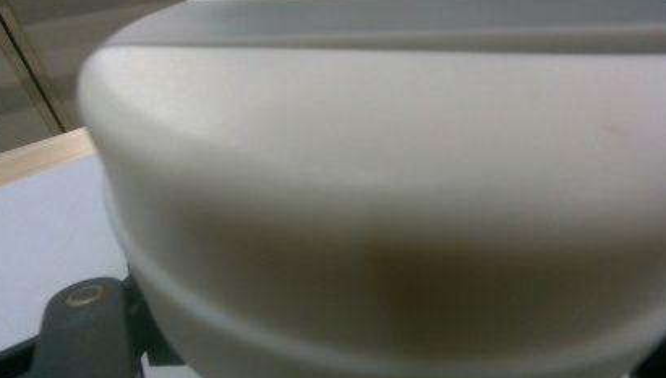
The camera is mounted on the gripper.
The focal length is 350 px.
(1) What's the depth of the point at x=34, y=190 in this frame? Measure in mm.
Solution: 212 millimetres.
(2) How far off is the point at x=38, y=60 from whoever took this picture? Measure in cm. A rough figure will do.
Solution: 103 centimetres.
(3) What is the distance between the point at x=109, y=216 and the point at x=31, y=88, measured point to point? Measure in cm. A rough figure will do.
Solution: 119 centimetres.
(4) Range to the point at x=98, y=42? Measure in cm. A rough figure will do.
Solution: 112 centimetres.
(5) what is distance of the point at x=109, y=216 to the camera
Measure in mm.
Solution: 194 millimetres.
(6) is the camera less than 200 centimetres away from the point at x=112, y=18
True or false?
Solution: True.
